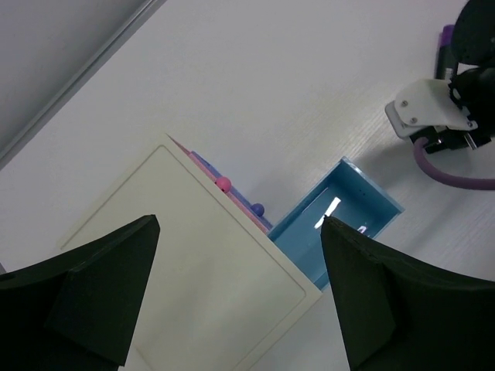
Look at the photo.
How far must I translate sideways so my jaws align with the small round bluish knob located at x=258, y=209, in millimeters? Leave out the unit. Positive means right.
19
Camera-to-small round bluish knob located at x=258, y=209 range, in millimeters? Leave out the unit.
411
